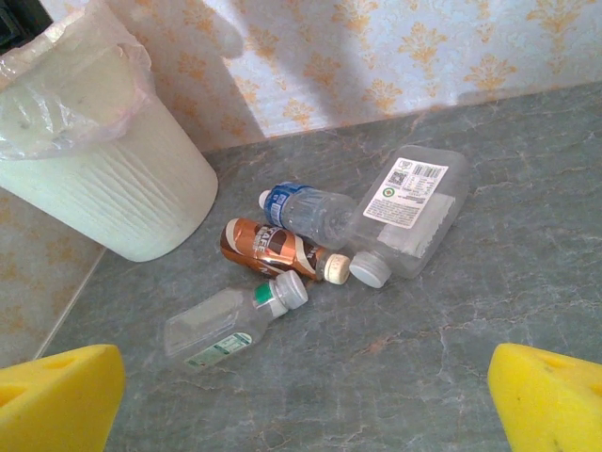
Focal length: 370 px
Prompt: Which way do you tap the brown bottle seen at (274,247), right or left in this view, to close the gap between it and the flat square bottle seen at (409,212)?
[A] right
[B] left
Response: A

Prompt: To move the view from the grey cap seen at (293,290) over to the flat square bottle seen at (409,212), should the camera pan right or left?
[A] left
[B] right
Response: B

